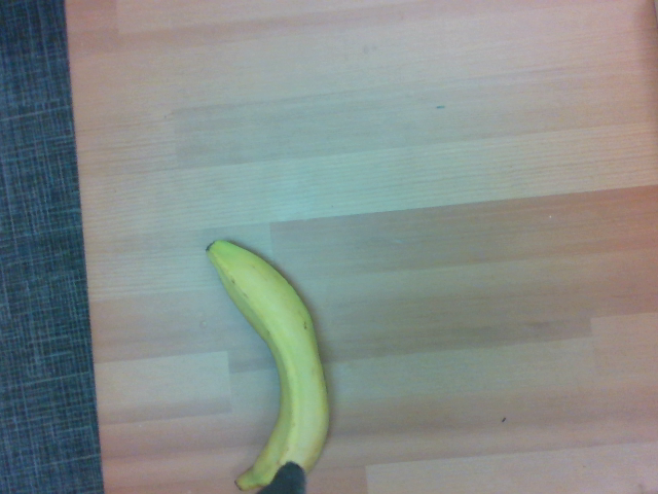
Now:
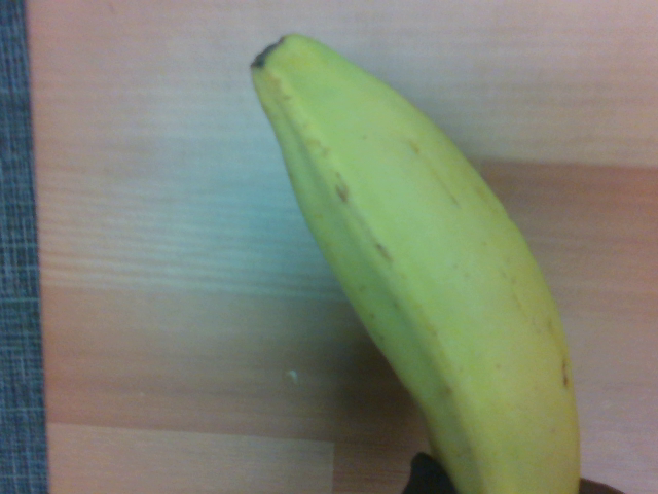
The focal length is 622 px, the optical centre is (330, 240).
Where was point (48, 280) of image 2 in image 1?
[93, 298]
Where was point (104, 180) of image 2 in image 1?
[113, 252]
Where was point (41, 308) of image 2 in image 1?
[89, 312]
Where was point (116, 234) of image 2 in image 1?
[121, 274]
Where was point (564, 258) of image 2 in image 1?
[306, 256]
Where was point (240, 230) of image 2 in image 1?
[173, 264]
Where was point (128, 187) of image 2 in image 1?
[124, 254]
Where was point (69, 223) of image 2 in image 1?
[100, 273]
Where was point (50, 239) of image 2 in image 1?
[93, 280]
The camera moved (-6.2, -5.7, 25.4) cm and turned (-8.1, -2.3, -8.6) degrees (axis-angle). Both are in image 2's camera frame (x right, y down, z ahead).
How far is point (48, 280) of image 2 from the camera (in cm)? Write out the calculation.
In image 1: (93, 298)
Lens distortion: small
Corrected for the turn = (93, 298) rotated by (8.1, 2.3, 8.6) degrees = (122, 176)
Shift in y = 176 − 280 = -104 px
Pixels from centre = 176 − 240 = -64 px
Depth = (focal length × move down − pixels from centre × move ahead) ÷ shift = (622 × (-5.7) − (-64) × 25.4) ÷ (-104) = (-3545.4 − (-1625.6)) ÷ (-104) = -1919.8 ÷ (-104) = 18.5 cm
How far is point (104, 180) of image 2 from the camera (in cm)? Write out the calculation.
In image 1: (113, 252)
Lens distortion: small
Corrected for the turn = (113, 252) rotated by (8.1, 2.3, 8.6) degrees = (146, 134)
Shift in y = 134 − 180 = -46 px
Pixels from centre = 134 − 240 = -106 px
Depth = (focal length × move down − pixels from centre × move ahead) ÷ shift = (622 × (-5.7) − (-106) × 25.4) ÷ (-46) = (-3545.4 − (-2692.4)) ÷ (-46) = -853 ÷ (-46) = 18.5 cm
